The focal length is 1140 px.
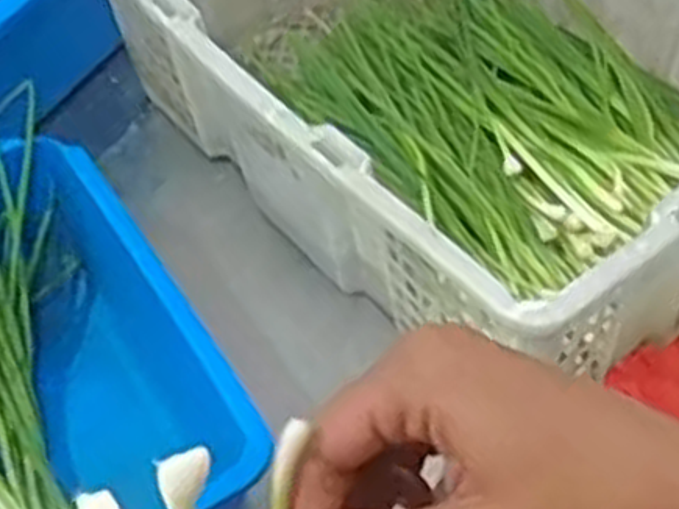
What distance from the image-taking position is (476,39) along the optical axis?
2.683 ft

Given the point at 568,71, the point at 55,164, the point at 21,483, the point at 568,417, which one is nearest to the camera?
the point at 568,417

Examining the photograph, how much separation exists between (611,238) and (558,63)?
172 mm

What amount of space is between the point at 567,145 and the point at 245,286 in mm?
227

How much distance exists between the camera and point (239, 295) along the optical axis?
74.6 centimetres

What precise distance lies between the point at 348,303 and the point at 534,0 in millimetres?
311

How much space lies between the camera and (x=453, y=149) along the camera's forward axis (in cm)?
74.2

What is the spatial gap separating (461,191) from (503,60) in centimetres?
13.1

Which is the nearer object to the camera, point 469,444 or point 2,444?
point 469,444

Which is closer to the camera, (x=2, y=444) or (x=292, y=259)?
(x=2, y=444)

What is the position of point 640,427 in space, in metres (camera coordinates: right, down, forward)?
(0.084, 0.048, 0.318)

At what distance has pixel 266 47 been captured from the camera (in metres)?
0.891

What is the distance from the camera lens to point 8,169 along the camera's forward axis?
0.709 metres

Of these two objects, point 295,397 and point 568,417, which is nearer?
point 568,417

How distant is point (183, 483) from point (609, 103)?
21.41 inches

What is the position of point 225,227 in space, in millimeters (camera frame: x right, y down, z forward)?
(-75, -19, 774)

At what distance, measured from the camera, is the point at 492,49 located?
80.6 cm

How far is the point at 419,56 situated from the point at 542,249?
0.622 feet

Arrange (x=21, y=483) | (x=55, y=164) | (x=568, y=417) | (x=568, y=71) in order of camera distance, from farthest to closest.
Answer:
(x=568, y=71) > (x=55, y=164) > (x=21, y=483) > (x=568, y=417)

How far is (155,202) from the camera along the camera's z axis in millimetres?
789

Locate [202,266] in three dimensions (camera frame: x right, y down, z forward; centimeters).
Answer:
(-8.8, 0.7, 75.4)

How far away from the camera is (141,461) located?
2.202 feet

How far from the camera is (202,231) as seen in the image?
0.767 m
